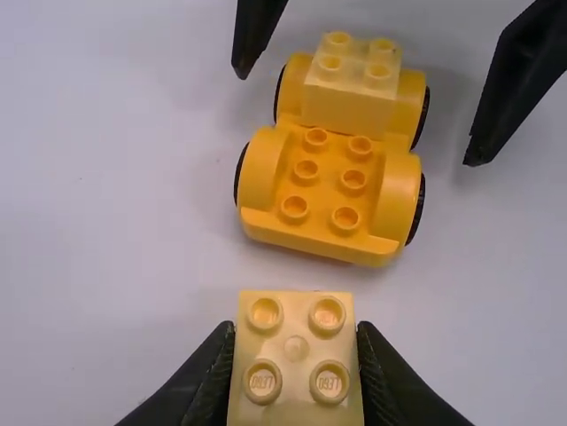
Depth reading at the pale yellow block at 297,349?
Approximately 88 mm
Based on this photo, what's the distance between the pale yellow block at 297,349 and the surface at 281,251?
Approximately 45 mm
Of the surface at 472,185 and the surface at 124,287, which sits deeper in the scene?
The surface at 472,185
